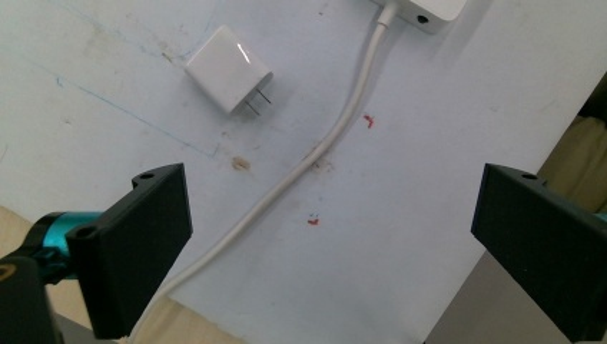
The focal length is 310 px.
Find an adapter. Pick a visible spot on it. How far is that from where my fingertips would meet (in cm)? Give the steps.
Where the fingertips would meet: at (330, 192), depth: about 11.4 cm
Adapter: at (229, 69), depth: about 22.7 cm
Ahead = object depth - fingertip depth = 22.7 - 11.4 = 11.3 cm
Right of the fingertips: about -6.4 cm
Down from the fingertips: about -8.2 cm
Total distance = sqrt(ahead^2 + right^2 + down^2) = sqrt(11.3^2 + (-6.4)^2 + (-8.2)^2) = 15.4 cm
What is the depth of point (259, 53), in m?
0.250
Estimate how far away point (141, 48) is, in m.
0.252
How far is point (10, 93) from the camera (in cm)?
25.9
